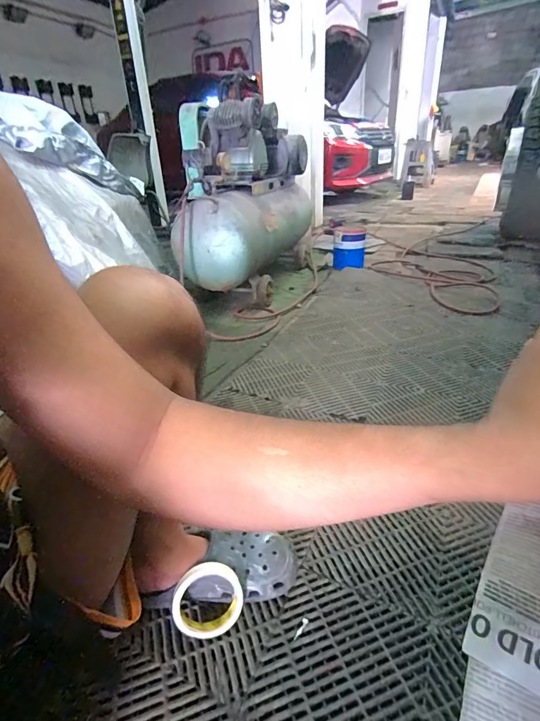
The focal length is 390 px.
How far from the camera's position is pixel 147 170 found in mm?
2274

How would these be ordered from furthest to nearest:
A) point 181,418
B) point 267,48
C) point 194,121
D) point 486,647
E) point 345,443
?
point 267,48, point 194,121, point 486,647, point 181,418, point 345,443

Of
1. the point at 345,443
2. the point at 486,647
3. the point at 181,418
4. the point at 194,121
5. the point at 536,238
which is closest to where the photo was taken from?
the point at 345,443

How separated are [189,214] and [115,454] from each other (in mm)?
1221

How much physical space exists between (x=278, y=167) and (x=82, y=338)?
1.685m

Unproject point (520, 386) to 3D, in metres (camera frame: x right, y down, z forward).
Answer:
(0.135, 0.014, 0.207)

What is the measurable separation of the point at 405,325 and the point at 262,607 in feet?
3.539

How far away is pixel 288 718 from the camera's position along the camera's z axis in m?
0.459

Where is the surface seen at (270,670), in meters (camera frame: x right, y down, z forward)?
(0.000, 0.404, 0.504)

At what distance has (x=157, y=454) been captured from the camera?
0.887 feet

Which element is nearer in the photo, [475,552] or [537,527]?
[537,527]

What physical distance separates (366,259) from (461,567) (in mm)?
1790

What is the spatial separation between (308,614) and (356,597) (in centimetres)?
7.7

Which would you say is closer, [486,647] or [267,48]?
[486,647]

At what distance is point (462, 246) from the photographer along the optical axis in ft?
7.358

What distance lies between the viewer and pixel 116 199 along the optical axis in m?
1.329

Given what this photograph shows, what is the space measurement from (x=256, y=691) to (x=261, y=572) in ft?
0.433

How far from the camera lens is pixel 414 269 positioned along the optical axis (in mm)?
1880

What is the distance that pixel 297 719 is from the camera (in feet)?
1.501

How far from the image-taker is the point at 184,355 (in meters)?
0.385

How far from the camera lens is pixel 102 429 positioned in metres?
0.250

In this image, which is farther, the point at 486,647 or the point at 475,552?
the point at 475,552

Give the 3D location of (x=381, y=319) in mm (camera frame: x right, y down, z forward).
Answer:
(413, -151, 1423)
